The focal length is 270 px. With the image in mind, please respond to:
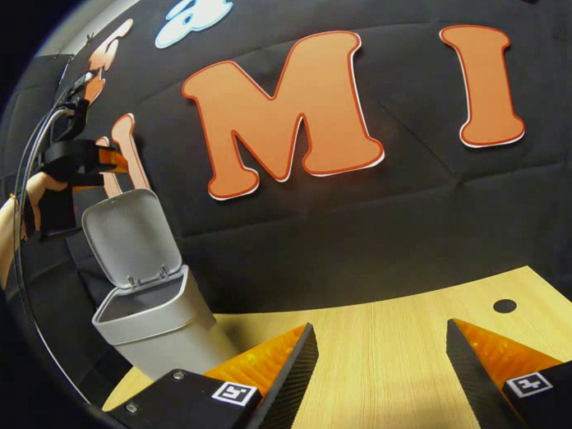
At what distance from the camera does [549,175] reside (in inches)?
14.07

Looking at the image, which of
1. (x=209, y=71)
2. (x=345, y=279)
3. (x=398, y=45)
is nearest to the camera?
(x=398, y=45)

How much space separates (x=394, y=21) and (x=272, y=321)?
846 millimetres

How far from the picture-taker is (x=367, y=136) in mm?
425

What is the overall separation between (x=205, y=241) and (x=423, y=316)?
1.768ft

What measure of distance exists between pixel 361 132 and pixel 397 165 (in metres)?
0.098

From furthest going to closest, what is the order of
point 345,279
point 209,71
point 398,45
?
point 345,279 > point 209,71 > point 398,45

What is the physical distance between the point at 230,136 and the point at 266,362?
44.4cm

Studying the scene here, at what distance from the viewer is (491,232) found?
44.9cm

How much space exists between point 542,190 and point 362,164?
0.436 meters

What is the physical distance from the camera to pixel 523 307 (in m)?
0.362

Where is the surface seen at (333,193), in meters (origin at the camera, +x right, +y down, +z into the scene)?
(0.088, -0.045, 0.486)

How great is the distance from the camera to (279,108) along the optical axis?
431mm

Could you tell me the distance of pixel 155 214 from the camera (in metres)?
0.479

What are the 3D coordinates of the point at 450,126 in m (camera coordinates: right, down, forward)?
(0.293, -0.192, 0.390)

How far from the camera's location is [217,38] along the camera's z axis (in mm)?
408

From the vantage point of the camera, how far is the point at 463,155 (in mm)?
404

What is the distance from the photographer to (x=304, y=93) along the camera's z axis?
1.360 ft

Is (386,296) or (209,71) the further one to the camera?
(386,296)

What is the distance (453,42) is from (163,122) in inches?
24.01

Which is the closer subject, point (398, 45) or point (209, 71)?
point (398, 45)

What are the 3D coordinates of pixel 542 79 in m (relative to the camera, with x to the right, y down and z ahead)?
(0.507, -0.346, 0.280)
